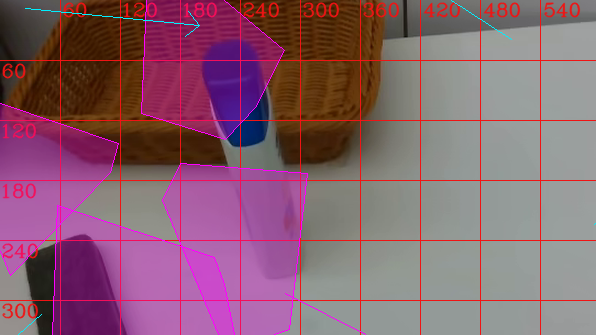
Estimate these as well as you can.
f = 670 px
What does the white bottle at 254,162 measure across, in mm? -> Approx. 32 millimetres
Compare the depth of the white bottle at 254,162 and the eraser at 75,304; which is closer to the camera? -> The white bottle
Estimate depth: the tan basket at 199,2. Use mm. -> Approx. 620 millimetres
